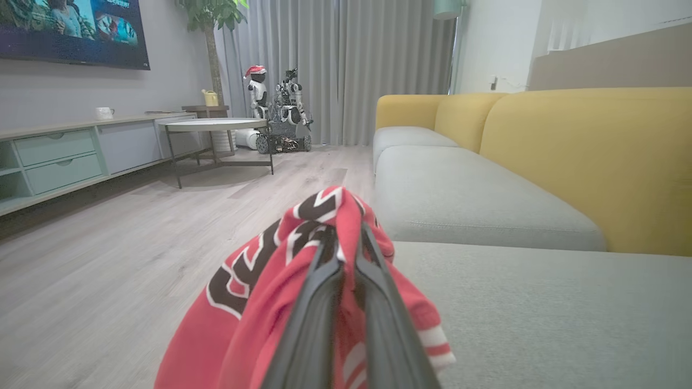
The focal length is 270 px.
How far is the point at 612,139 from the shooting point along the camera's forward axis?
2.236 ft

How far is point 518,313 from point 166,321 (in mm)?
918

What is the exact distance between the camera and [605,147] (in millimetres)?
703

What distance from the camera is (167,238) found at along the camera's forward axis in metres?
1.25

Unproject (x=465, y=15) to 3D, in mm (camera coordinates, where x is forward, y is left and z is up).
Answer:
(2905, -1341, 2166)

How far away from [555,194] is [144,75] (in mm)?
3100

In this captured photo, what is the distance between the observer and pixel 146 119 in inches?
77.41

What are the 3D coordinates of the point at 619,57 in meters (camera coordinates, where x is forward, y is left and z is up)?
(0.995, -1.103, 0.603)

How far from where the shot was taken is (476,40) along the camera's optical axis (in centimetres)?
253.5

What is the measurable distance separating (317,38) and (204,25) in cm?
134.5

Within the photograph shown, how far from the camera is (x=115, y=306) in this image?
0.84 meters

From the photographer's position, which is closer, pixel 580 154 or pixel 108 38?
pixel 580 154

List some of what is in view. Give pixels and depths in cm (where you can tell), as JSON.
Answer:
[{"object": "round table", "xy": [217, 125], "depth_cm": 184.9}, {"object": "red garment", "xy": [259, 302]}]

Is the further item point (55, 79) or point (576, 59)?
point (55, 79)

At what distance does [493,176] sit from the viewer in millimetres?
939

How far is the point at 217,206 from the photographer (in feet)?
5.38

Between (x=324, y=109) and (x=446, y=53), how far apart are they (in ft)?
5.74

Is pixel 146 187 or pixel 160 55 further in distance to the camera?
pixel 160 55
